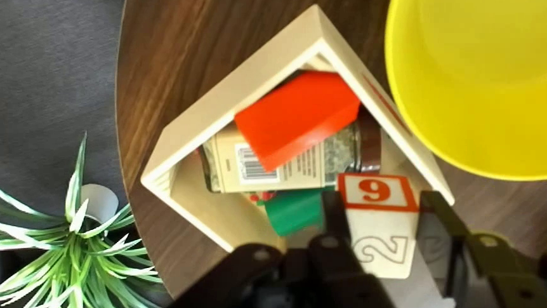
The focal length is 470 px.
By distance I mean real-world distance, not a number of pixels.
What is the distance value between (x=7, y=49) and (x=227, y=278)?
40.29 inches

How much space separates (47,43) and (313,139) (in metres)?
0.871

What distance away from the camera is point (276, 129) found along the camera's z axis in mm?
238

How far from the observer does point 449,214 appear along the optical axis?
143mm

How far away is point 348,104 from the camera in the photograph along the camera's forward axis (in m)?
0.237

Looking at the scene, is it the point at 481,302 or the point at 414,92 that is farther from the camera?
the point at 414,92

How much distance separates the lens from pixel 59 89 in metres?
1.005

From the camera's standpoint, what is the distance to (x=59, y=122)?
1049 millimetres

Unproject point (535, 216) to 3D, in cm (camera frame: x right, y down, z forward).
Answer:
(20.9, 5.0, 36.0)

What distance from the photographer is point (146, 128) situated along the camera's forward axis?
32.2cm

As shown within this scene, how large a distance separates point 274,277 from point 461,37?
222 millimetres

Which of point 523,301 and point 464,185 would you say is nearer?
point 523,301

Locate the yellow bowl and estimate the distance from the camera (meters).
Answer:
(527, 133), 0.275 meters

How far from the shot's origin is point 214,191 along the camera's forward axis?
28.7 cm

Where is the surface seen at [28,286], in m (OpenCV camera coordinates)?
(-0.522, 0.283, 1.009)

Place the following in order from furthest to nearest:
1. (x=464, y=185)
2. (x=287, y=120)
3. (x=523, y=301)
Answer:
1. (x=464, y=185)
2. (x=287, y=120)
3. (x=523, y=301)

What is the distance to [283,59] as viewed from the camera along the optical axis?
240mm

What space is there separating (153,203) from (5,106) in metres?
0.836

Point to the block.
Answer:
(377,241)
